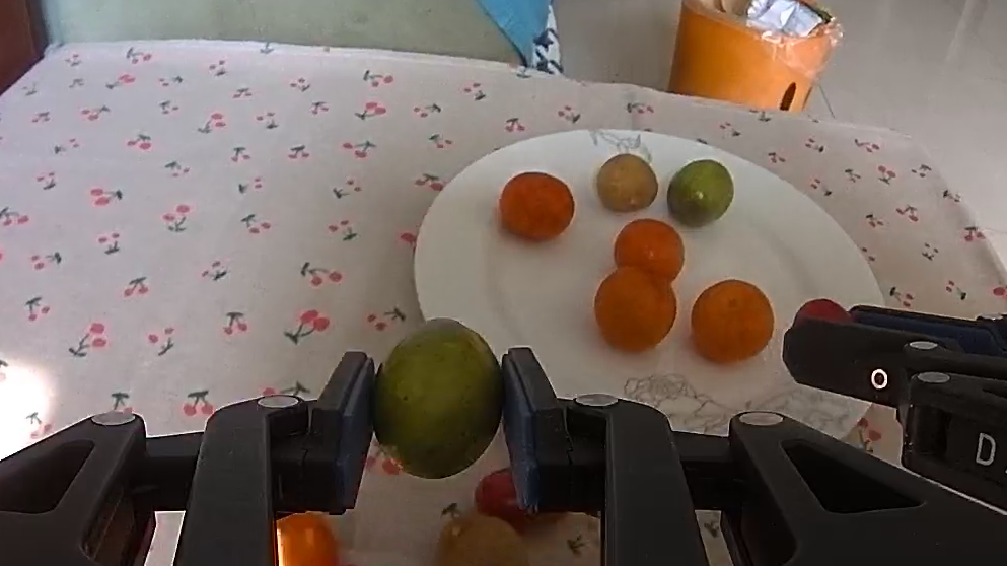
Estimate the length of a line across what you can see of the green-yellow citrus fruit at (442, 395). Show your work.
Actual size ≈ 2.7 cm
Endpoints: (389, 449), (490, 348)
Apparent size = √((490 - 389)² + (449 - 348)²) = 143 px
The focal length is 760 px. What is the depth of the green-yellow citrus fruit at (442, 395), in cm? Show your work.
Depth = focal length × actual size / apparent size = 760 × 2.7 / 143 = 14.3 cm
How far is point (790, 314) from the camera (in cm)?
30.2
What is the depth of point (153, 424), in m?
0.243
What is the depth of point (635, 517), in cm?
7.3
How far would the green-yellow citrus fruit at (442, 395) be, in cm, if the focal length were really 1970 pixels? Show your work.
Depth = focal length × actual size / apparent size = 1970 × 2.7 / 143 = 37.2 cm
